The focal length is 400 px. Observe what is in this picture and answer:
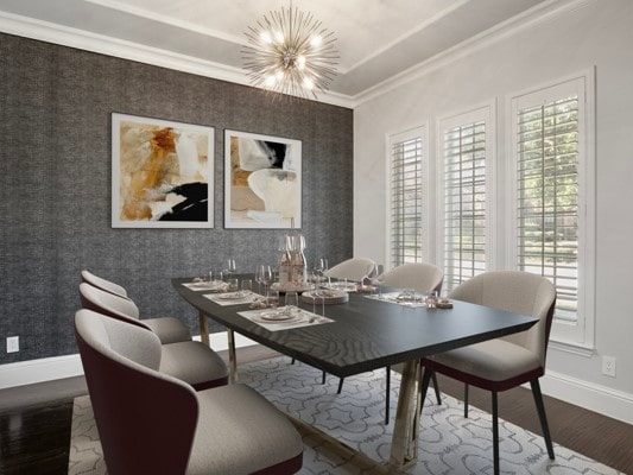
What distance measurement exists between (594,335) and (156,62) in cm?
424

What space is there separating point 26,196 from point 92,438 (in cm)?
202

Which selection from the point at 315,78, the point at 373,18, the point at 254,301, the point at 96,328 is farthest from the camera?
the point at 315,78

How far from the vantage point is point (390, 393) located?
2767 millimetres

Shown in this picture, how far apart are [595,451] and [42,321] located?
3.95m

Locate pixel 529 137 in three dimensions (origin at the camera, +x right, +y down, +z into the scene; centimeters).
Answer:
(166, -78, 311)

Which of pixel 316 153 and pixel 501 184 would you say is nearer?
pixel 501 184

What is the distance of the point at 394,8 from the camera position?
3085mm

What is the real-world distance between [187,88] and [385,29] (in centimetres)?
195

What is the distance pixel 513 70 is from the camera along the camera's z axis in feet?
10.6

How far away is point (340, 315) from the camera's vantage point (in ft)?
5.96

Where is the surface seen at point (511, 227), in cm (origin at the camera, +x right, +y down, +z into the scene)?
(158, -8, 323)

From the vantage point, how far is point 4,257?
312 cm

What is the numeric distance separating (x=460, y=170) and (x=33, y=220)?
3.67 metres

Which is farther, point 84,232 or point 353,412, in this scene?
point 84,232

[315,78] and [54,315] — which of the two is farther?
[315,78]

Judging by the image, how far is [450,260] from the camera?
3.76 m

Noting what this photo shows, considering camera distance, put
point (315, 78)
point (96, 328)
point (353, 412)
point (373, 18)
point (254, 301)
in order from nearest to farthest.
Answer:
point (96, 328)
point (254, 301)
point (353, 412)
point (373, 18)
point (315, 78)

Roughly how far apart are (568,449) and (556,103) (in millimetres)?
2316

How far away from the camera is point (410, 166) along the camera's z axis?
4237 millimetres

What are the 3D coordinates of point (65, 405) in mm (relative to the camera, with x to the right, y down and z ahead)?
(-1753, 1177, 2786)

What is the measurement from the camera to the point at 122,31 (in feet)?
11.1

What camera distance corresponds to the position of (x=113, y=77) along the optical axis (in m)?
3.54
